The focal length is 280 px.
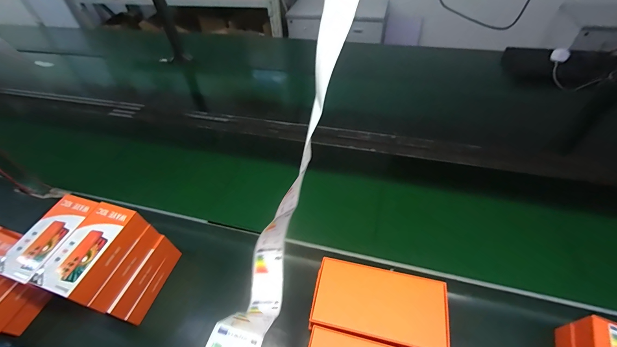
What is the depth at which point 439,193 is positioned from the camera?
0.935 metres

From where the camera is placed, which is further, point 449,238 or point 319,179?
point 319,179

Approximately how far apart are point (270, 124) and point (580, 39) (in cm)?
223.3

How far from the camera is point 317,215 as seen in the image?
3.558ft

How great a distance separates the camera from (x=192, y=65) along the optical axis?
68.23 inches

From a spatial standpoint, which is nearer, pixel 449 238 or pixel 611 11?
pixel 449 238

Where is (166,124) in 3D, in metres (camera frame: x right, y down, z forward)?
(-0.626, -0.215, 1.251)

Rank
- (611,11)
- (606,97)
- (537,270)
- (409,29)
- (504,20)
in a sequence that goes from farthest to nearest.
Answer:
1. (409,29)
2. (611,11)
3. (606,97)
4. (504,20)
5. (537,270)

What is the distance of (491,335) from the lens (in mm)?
606

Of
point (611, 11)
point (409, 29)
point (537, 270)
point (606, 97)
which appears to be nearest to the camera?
point (537, 270)

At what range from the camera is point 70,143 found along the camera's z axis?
119.7 centimetres

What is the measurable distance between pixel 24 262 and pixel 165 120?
2.682ft

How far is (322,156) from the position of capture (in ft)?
3.444

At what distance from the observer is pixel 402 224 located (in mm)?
972

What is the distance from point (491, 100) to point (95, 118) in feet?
6.406

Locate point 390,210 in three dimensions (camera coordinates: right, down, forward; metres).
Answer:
(0.287, 0.129, 0.997)

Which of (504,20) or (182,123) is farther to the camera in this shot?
(182,123)

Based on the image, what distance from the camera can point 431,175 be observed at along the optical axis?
95.2 centimetres

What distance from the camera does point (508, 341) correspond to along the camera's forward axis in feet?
1.959

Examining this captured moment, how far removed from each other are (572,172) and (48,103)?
2.286 metres

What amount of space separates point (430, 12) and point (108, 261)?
2.698 metres

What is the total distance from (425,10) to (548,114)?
1.463 meters

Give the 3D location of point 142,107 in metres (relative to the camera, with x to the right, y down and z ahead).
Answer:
(-0.736, -0.291, 1.262)
